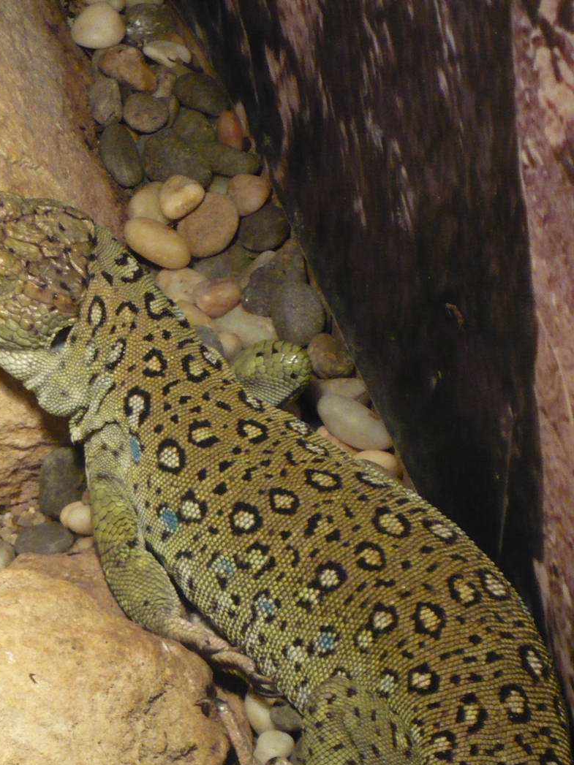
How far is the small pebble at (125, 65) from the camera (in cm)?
95.3
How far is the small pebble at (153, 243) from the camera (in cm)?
101.5
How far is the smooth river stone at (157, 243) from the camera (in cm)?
101.5
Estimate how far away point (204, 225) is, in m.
1.04
